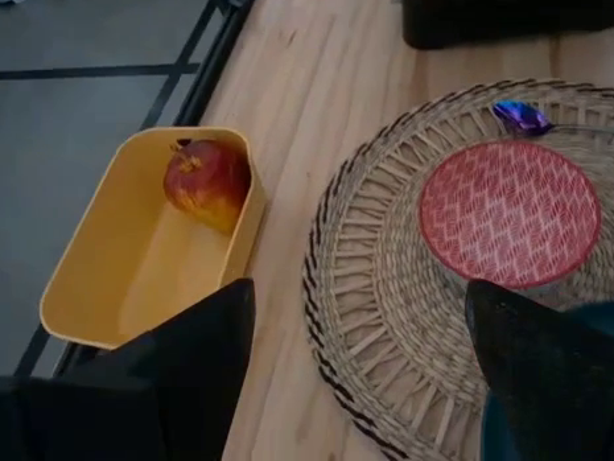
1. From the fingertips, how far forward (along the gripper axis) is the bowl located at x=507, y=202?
19.2cm in the pointing direction.
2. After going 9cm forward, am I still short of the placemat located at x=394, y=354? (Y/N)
Y
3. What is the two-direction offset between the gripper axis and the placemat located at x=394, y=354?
Slide 3.8cm to the right and 14.9cm down.
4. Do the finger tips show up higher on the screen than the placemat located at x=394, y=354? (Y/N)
Y.
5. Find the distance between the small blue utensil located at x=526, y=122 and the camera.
About 38.0cm.
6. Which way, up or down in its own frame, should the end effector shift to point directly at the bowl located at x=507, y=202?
Move the gripper down.
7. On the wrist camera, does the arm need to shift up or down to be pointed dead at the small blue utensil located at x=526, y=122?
Camera frame says up.
